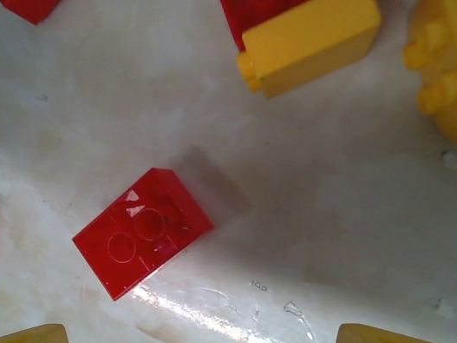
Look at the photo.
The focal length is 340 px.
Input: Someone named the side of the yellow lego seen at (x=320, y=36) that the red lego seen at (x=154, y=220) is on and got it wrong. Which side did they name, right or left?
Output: right
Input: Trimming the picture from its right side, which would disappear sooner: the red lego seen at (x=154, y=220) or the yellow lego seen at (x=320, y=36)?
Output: the yellow lego
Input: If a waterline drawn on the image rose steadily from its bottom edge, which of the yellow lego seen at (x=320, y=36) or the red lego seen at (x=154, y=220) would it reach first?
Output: the red lego
